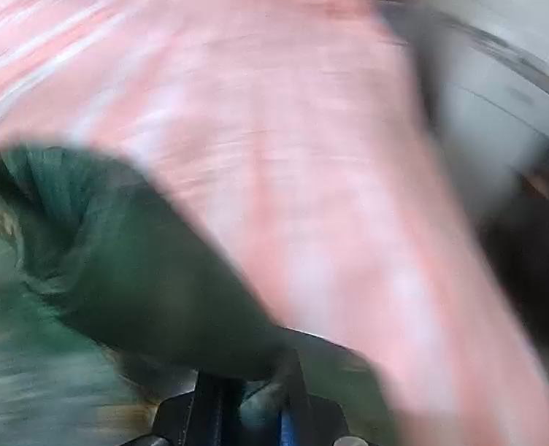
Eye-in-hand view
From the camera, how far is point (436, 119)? ~1.56 m
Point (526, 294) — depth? ~1.49 m
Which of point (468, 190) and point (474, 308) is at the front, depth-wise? point (474, 308)
